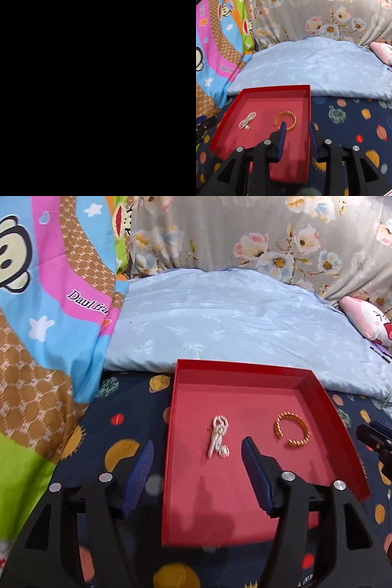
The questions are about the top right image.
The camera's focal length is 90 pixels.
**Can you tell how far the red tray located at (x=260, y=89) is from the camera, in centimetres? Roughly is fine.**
That's 30 centimetres.

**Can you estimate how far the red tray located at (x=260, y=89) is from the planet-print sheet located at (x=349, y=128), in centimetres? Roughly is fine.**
About 29 centimetres.

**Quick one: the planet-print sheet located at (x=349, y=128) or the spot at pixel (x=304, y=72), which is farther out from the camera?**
The spot at pixel (x=304, y=72).

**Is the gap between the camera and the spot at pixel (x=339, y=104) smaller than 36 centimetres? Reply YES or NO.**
YES.

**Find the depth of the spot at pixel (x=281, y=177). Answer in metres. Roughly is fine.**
Around 0.13 metres.

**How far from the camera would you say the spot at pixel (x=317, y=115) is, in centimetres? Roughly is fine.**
Looks like 24 centimetres.

